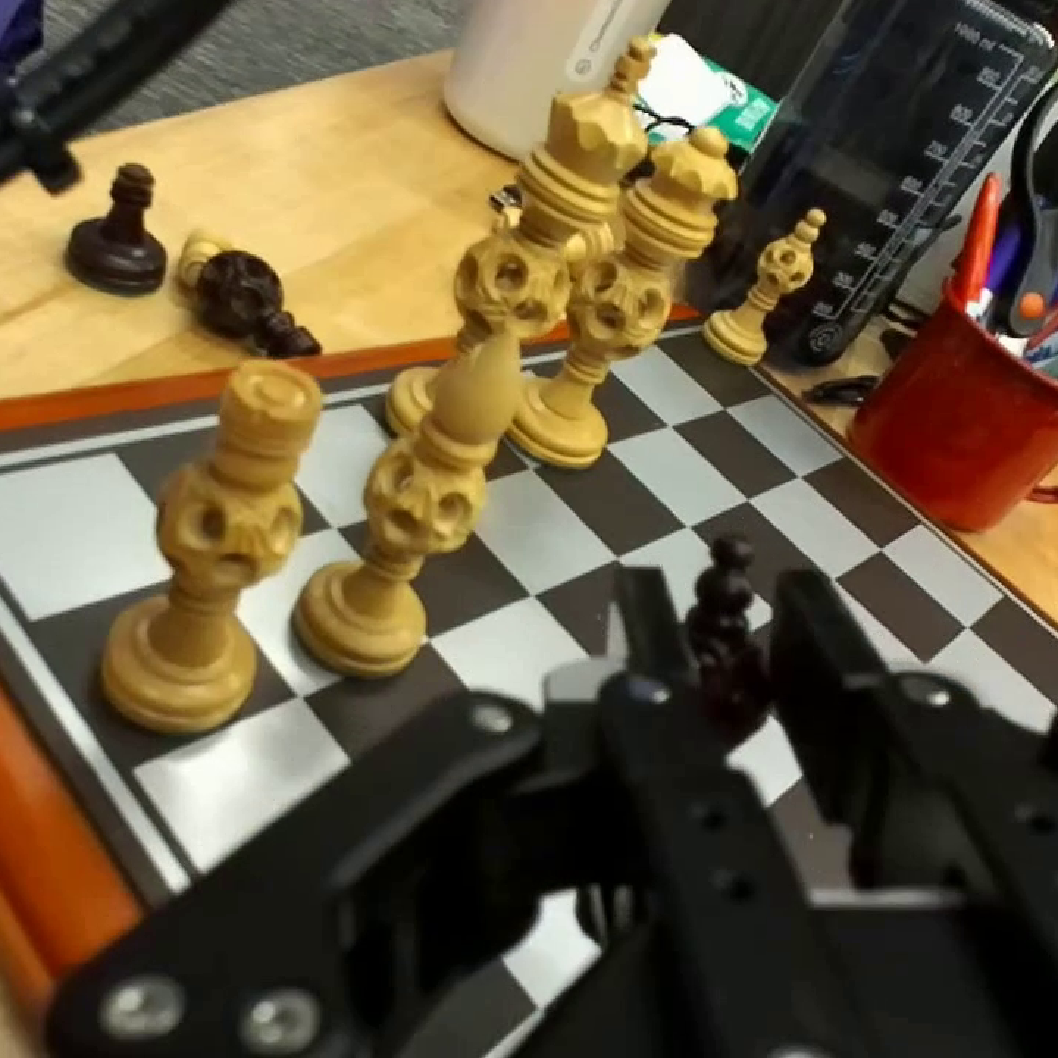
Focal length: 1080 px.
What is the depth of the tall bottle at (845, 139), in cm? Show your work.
True size ≈ 8.9 cm
Opposite edges: (782, 97), (951, 209)
Apparent size = √((951 − 782)² + (209 − 97)²) = 203 px
Distance from the camera = focal length × true size / apparent size = 1080 × 8.9 / 203 = 47.3 cm
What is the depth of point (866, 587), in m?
0.37
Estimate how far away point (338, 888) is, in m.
0.09
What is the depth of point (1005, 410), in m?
0.44
